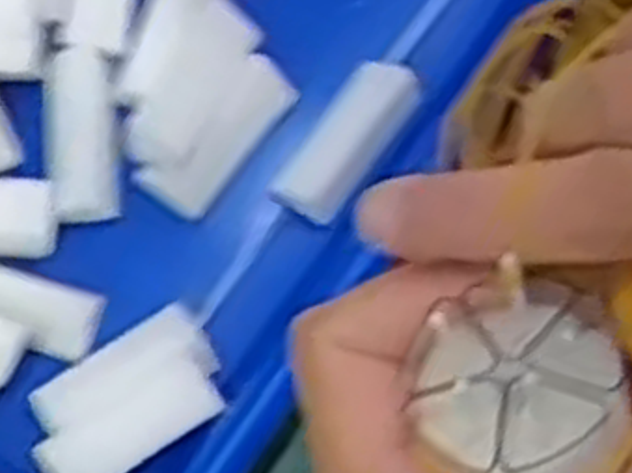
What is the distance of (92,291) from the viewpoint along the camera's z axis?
14.82 inches

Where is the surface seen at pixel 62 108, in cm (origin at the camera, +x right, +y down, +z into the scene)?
(-7.0, -3.5, 38.3)

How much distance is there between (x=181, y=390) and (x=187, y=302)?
0.031m

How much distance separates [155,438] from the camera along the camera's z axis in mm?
351

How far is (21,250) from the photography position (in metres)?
0.373

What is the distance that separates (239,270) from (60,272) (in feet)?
0.160

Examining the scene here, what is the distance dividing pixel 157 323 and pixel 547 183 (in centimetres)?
15.2

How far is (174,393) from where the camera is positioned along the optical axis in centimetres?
35.4

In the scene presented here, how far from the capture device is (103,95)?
0.381 meters

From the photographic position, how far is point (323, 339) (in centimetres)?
26.5

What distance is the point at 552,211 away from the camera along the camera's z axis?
0.241 metres

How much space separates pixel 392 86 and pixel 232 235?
0.060 metres

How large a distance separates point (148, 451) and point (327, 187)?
0.289 ft

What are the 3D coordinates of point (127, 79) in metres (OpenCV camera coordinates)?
(-0.051, -0.043, 0.382)

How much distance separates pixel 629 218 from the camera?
9.18 inches

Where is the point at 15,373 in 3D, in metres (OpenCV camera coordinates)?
(-0.079, 0.036, 0.362)

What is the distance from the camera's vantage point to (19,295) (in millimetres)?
365
